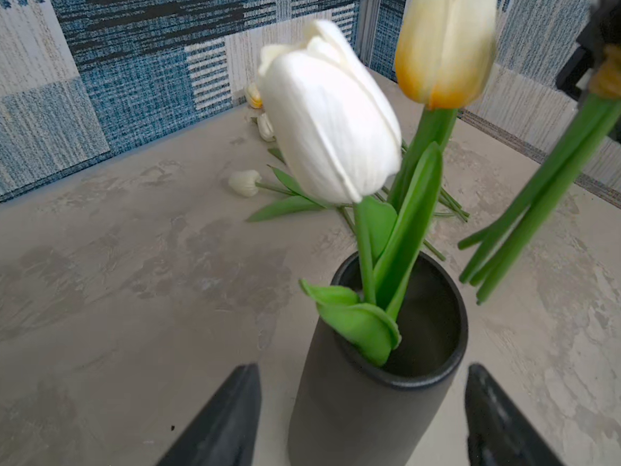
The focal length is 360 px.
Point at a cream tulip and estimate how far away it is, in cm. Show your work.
Pixel: (447, 30)
Endpoints: (403, 19), (495, 49)
Apparent size = sqrt((495 - 403)**2 + (49 - 19)**2) = 97 px
Actual size ~ 3.2 cm
Distance from the camera = focal length * actual size / apparent size = 360 * 3.2 / 97 = 11.9 cm
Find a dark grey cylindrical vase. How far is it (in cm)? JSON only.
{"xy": [366, 408], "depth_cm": 16.3}
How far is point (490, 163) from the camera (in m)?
0.632
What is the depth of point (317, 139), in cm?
8.5
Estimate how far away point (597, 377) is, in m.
0.387
